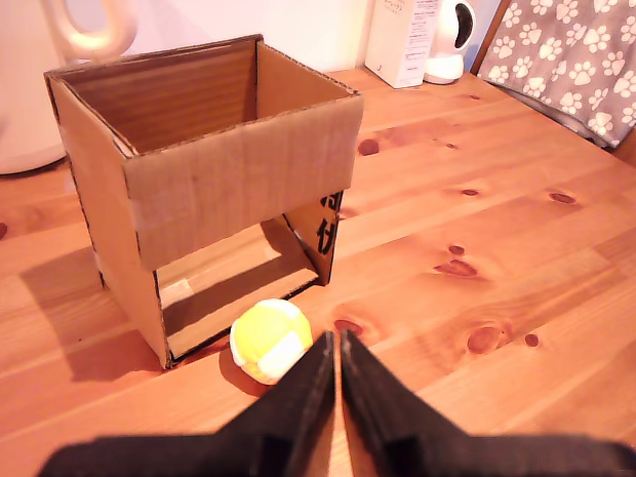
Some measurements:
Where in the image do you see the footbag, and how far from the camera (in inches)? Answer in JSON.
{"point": [271, 341], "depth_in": 12.3}
